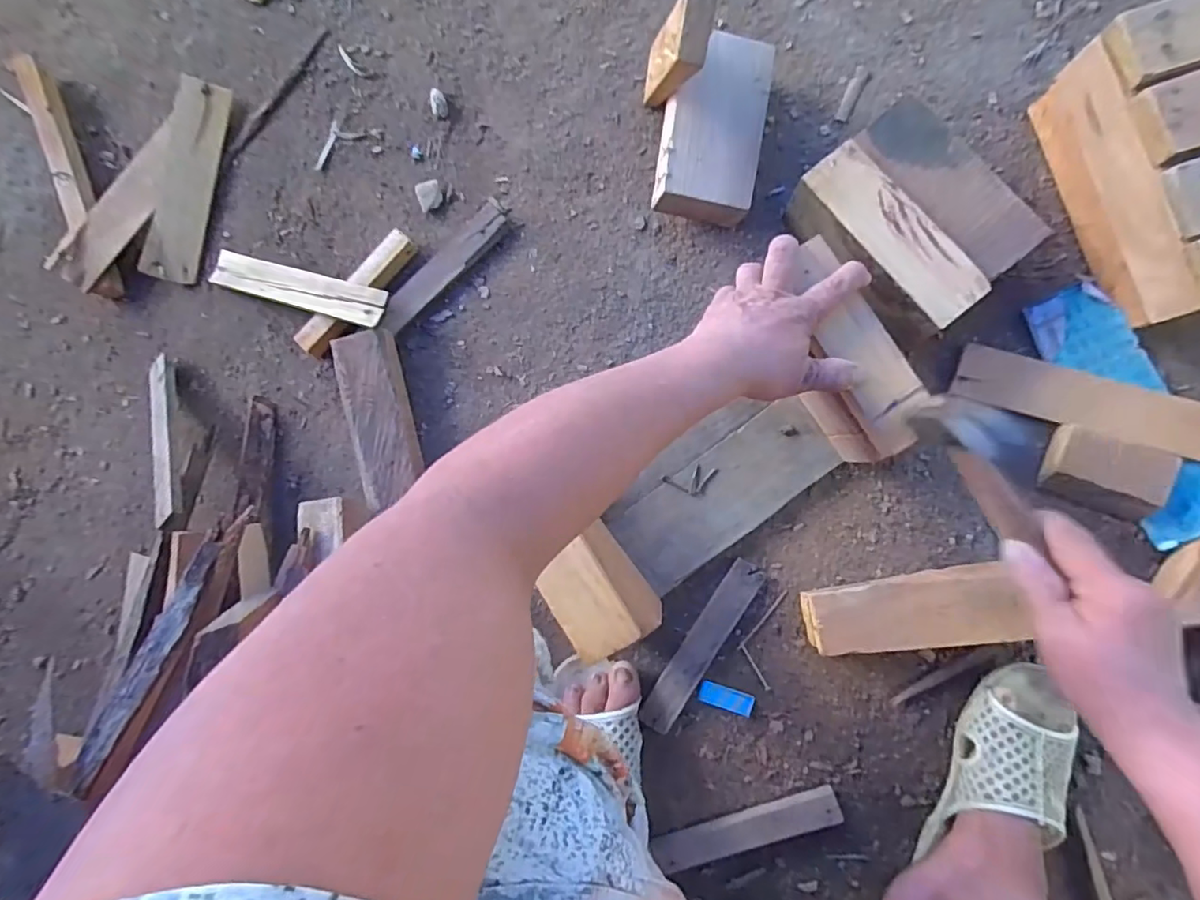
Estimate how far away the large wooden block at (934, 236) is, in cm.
47.6
